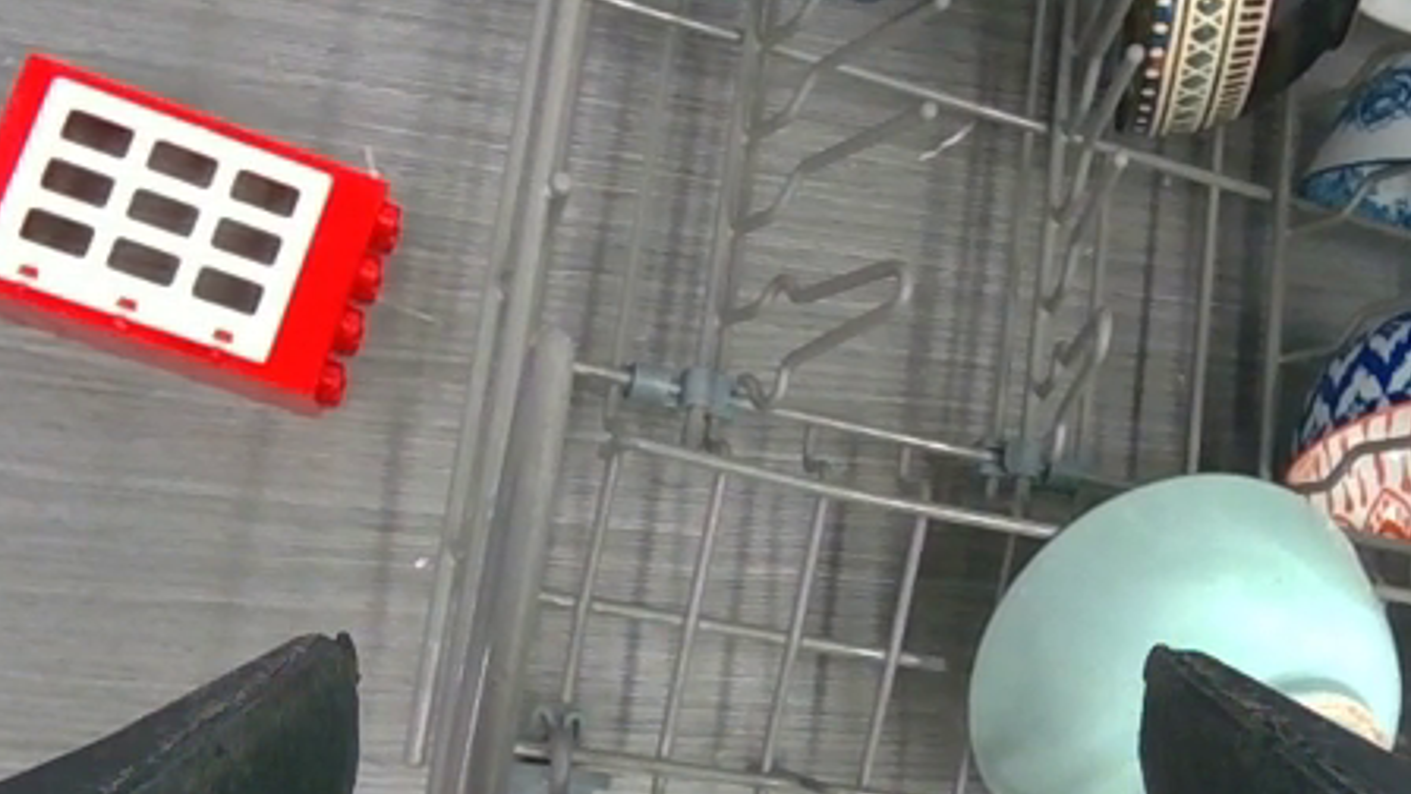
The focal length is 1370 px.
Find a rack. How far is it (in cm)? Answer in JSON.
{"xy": [949, 310], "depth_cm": 44.7}
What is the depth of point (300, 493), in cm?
38.5
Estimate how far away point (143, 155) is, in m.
0.35
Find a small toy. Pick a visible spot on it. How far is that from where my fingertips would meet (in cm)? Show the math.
Where the fingertips would meet: at (745, 673), depth ≈ 14.9 cm
Small toy: at (162, 234), depth ≈ 35.2 cm
Forward = object depth - fingertip depth = 35.2 - 14.9 = 20.3 cm
Right of the fingertips ≈ -15.5 cm
Down from the fingertips ≈ -8.9 cm
Straight-line distance = √(forward² + right² + down²) = √(20.3² + (-15.5)² + (-8.9)²) = 27.0 cm
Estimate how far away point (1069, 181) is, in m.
0.47
